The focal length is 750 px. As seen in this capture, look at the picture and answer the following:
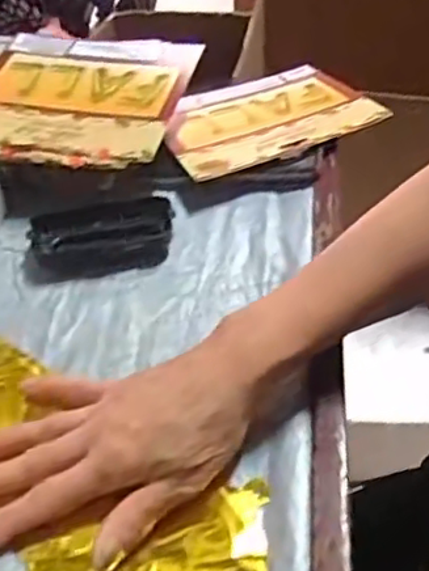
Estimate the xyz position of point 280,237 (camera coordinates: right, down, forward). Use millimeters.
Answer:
(52, -38, 589)

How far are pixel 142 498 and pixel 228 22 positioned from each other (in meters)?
1.296

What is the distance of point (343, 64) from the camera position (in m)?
1.434

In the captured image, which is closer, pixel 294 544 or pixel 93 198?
pixel 294 544

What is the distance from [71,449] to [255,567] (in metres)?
0.124

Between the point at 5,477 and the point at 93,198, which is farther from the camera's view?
the point at 93,198

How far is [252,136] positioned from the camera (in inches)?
25.89

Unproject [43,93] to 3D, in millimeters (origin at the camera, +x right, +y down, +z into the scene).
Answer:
(-151, -170, 656)

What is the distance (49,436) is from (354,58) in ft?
3.822

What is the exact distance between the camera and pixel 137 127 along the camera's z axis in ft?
2.042

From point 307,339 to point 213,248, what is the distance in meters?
0.173

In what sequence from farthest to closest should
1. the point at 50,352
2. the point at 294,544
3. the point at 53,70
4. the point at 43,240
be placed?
1. the point at 53,70
2. the point at 43,240
3. the point at 50,352
4. the point at 294,544

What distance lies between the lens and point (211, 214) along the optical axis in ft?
2.039

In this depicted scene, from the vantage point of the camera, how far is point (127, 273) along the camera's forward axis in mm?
582

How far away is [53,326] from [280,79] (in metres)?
0.365

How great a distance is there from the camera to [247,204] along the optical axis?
0.626 m

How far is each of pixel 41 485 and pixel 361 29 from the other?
1188 millimetres

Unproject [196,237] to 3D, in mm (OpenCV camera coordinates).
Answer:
(-15, -39, 602)

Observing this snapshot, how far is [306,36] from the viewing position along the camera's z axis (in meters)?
1.362

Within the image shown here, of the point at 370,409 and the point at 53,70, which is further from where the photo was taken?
the point at 370,409

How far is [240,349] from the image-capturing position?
0.443 m

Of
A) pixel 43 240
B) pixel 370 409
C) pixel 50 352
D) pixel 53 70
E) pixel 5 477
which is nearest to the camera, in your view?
pixel 5 477

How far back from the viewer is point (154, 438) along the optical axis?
0.426 metres
